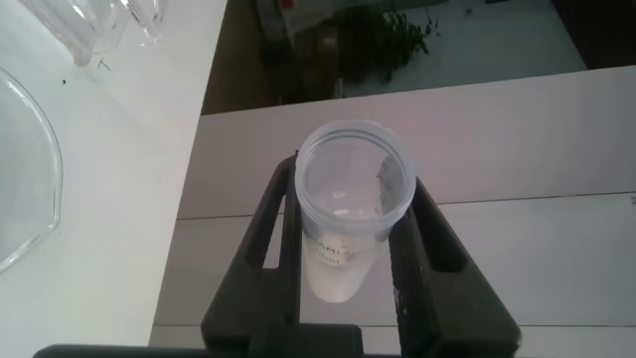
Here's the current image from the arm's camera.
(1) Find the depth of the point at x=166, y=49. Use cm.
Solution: It's 37.3 cm away.
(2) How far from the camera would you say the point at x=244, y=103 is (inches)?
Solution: The depth is 111.5 in.
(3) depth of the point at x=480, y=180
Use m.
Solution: About 1.088 m.
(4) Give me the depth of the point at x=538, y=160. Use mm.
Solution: Roughly 1047 mm from the viewpoint.
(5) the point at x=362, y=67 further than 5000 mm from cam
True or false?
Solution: false
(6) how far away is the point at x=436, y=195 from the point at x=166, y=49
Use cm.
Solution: It comes to 97.8 cm.
